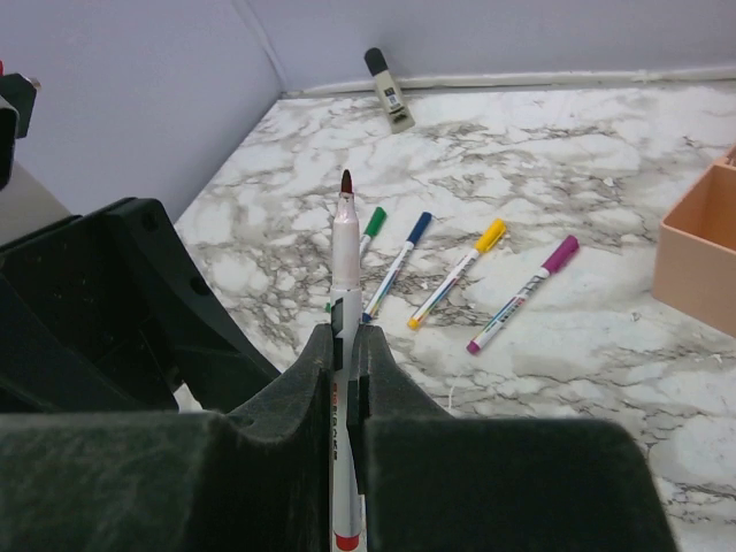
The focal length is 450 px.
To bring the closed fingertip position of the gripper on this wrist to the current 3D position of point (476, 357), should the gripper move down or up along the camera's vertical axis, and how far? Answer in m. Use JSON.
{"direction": "down", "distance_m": 0.049}

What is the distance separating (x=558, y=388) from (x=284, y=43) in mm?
707

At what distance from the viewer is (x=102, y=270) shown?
177 millimetres

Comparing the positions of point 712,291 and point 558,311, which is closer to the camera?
point 712,291

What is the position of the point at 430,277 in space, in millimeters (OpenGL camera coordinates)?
(61, 0, -454)

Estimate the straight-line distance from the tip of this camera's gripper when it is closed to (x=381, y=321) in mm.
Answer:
299

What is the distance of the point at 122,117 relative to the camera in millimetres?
648

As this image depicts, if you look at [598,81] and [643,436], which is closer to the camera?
[643,436]

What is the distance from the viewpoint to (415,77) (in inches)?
26.92

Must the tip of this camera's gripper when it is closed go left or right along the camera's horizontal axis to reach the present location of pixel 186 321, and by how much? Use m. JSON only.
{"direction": "left", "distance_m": 0.068}

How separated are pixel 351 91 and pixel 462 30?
0.221m

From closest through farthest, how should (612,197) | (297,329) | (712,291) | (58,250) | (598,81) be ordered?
(58,250), (712,291), (612,197), (297,329), (598,81)

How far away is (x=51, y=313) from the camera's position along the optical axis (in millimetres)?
159

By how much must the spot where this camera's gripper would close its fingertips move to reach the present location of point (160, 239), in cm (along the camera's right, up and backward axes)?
(-7.9, 3.4, -3.5)

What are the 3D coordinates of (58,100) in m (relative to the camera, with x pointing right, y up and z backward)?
(-0.406, 0.231, -0.582)

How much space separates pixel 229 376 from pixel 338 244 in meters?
0.088

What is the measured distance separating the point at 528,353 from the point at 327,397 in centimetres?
31.8

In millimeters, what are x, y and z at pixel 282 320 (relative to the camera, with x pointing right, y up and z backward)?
(-97, -46, -500)

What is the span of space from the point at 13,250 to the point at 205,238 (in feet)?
1.714

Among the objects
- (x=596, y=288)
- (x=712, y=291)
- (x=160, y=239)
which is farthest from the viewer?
(x=596, y=288)

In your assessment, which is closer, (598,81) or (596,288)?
(596,288)

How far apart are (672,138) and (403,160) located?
0.292 meters

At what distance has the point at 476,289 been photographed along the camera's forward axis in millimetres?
425

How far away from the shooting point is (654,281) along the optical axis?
0.340m

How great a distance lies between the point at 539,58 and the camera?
0.568 metres

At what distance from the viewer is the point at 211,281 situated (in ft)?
1.941

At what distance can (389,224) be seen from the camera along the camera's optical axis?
0.521 m
